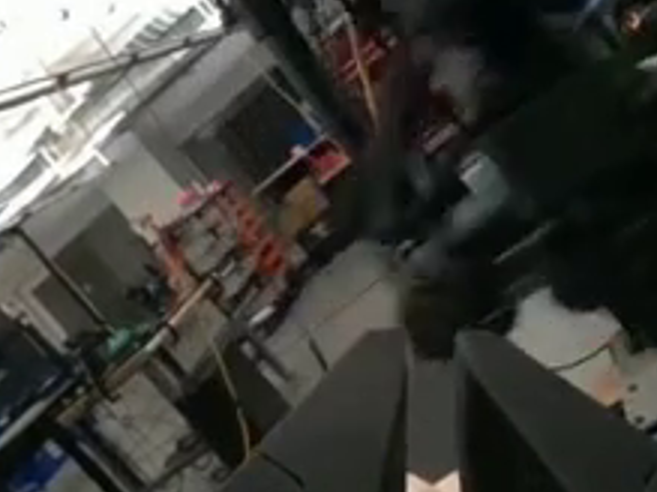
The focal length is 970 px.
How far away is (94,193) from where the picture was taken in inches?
193.64

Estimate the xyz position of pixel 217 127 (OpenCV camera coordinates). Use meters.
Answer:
(-0.564, -0.608, 4.952)

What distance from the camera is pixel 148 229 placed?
4.942 metres

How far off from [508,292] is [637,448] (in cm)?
30.2

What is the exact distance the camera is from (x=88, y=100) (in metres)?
4.908

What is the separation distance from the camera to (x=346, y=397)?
86mm

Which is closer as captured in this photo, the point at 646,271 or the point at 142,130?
the point at 646,271

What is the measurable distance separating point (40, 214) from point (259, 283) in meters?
1.148

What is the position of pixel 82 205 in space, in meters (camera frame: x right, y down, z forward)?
(-1.236, -0.208, 4.907)

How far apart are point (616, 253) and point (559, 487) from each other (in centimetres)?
29.6

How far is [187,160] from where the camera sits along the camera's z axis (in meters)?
4.959

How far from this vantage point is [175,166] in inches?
195.11

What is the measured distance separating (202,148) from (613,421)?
4.953 meters

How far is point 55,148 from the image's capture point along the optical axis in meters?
4.903

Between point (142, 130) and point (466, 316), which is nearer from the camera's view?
point (466, 316)

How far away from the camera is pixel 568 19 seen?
359 mm

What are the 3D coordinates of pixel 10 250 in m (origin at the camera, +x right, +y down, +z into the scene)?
(-1.582, 0.018, 4.865)

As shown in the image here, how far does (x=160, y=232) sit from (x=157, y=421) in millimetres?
962

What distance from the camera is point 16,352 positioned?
4251 millimetres

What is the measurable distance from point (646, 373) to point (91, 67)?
4.473 meters
